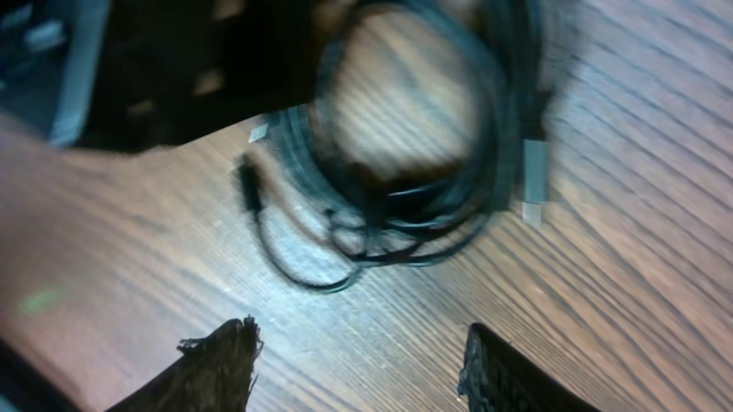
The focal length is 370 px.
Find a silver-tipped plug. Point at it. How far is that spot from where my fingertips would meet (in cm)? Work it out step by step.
Where the fingertips would meet: pixel (362, 340), depth ≈ 9.5 cm
Silver-tipped plug: pixel (533, 177), depth ≈ 15.4 cm
Ahead = object depth - fingertip depth = 15.4 - 9.5 = 5.9 cm
Right of the fingertips ≈ 7.1 cm
Down from the fingertips ≈ -4.6 cm
Total distance = √(ahead² + right² + down²) = √(5.9² + 7.1² + (-4.6)²) = 10.3 cm
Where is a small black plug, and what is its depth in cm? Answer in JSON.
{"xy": [246, 183], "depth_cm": 19.4}
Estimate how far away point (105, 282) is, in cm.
24.9
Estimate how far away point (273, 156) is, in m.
0.185
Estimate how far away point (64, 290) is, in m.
0.265
